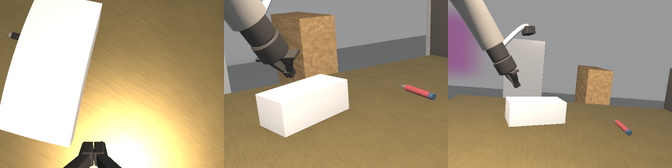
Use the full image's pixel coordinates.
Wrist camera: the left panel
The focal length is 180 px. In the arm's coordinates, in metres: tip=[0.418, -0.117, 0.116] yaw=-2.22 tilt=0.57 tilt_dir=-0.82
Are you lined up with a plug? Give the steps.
Plug: pixel (14, 35)
Spot straight below the gripper: (90, 132)
Gap right in the image ~ -0.135 m
Gap up in the image ~ 0.166 m
Image right, in the arm's axes = (cos(yaw), sin(yaw)) = (cos(-2.22), sin(-2.22)) = (-0.605, -0.797)
Image up, in the arm's axes = (-sin(yaw), cos(yaw)) = (0.797, -0.605)
Move = gap right * image right + gap up * image up = -0.135 * (-0.605, -0.797) + 0.166 * (0.797, -0.605) = (0.214, 0.007) m
Goal = tip + move = (0.418, -0.117) + (0.214, 0.007) = (0.632, -0.110) m
Distance to move = sqrt(0.214**2 + 0.007**2) = 0.214 m
Lined up (within 0.02 m)? 0.214 >= 0.02, so no
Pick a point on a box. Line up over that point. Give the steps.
Box: pixel (50, 69)
Spot straight below the gripper: (90, 132)
Gap right in the image ~ -0.050 m
Gap up in the image ~ 0.084 m
Image right, in the arm's axes = (cos(yaw), sin(yaw)) = (cos(-2.22), sin(-2.22)) = (-0.605, -0.797)
Image up, in the arm's axes = (-sin(yaw), cos(yaw)) = (0.797, -0.605)
Move = gap right * image right + gap up * image up = -0.050 * (-0.605, -0.797) + 0.084 * (0.797, -0.605) = (0.097, -0.011) m
Goal = tip + move = (0.418, -0.117) + (0.097, -0.011) = (0.515, -0.128) m
Distance to move = sqrt(0.097**2 + (-0.011)**2) = 0.098 m
Lined up to begin with (within 0.02 m)? 0.098 >= 0.02, so no
